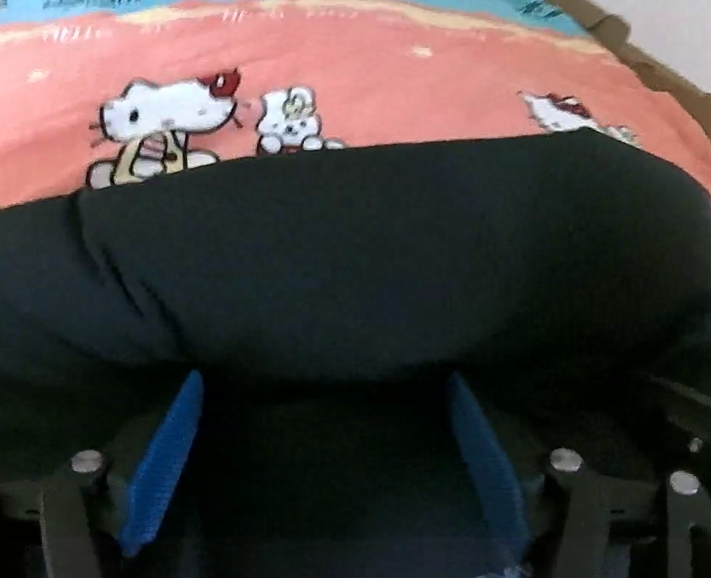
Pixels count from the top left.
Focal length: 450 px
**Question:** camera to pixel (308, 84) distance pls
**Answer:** 47.4 cm.

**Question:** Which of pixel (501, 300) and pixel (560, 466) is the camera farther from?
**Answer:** Pixel (501, 300).

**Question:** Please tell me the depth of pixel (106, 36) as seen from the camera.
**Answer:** 47.7 cm.

